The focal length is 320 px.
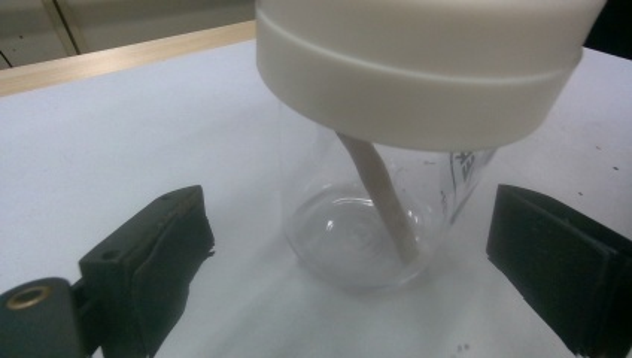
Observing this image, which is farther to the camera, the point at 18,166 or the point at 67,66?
the point at 67,66

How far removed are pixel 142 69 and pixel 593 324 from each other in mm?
305

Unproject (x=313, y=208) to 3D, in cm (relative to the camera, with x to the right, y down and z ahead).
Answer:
(-0.1, 1.5, 16.9)

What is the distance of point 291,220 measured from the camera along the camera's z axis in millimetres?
163

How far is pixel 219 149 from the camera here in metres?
0.20

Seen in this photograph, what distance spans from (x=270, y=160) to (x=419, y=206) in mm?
89

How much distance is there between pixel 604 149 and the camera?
22.6 cm

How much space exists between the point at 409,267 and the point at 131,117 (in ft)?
0.65

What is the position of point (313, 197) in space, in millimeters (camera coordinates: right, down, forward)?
(-1, 10, 174)

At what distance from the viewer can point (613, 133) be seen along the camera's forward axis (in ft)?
0.79

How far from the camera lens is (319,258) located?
148mm

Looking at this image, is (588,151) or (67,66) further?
(67,66)

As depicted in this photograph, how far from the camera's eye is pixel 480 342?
12.6 centimetres

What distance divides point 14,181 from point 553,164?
317 millimetres

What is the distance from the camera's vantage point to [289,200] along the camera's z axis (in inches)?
6.76

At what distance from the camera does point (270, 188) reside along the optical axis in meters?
0.18

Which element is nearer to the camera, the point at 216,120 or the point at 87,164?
the point at 87,164
